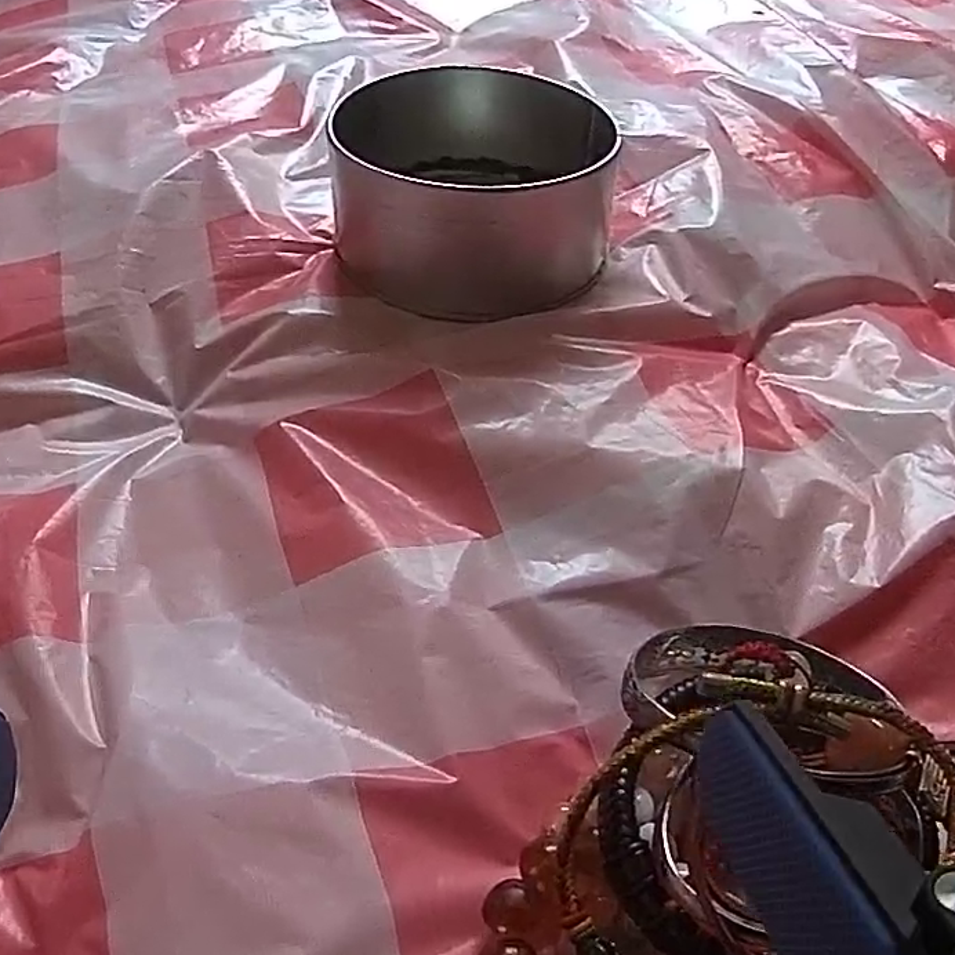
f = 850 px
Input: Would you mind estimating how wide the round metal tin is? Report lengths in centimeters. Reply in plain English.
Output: The round metal tin measures 8.8 centimetres across.
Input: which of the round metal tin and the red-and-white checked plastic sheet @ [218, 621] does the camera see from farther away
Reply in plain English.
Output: Comparing the round metal tin with the red-and-white checked plastic sheet, the object at greater depth is the round metal tin.
